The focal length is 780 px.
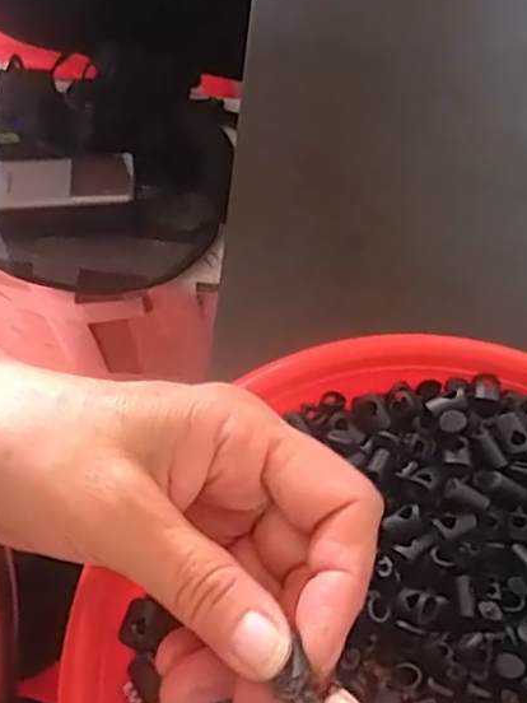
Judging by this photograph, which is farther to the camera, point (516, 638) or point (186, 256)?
point (186, 256)

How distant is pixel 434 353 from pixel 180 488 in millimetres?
137

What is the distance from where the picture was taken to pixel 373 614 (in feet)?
0.846

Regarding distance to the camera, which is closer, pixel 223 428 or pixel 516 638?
pixel 223 428

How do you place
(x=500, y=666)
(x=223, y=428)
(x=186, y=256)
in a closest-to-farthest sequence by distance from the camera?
(x=223, y=428) < (x=500, y=666) < (x=186, y=256)

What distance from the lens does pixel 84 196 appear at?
678 mm

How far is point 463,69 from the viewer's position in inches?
16.50

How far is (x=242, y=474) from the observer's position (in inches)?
8.19

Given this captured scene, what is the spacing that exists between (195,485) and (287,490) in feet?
0.083

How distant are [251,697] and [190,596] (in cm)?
2.9

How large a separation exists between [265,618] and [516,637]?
0.362 ft

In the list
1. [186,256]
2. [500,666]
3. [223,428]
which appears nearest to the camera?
[223,428]

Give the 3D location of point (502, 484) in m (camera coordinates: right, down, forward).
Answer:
(0.084, 0.047, 0.275)

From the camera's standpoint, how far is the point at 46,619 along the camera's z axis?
1.639 feet

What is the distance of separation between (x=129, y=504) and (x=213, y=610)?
0.110 feet

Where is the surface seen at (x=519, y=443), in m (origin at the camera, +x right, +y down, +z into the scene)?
(0.093, 0.034, 0.283)

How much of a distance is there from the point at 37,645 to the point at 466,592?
0.333 m

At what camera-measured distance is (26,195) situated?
669 millimetres

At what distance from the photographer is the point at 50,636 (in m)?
0.498

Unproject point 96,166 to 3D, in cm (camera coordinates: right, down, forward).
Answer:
(-15.1, -16.6, 69.4)

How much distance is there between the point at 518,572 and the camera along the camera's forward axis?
0.881 ft

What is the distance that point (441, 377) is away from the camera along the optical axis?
0.307 metres
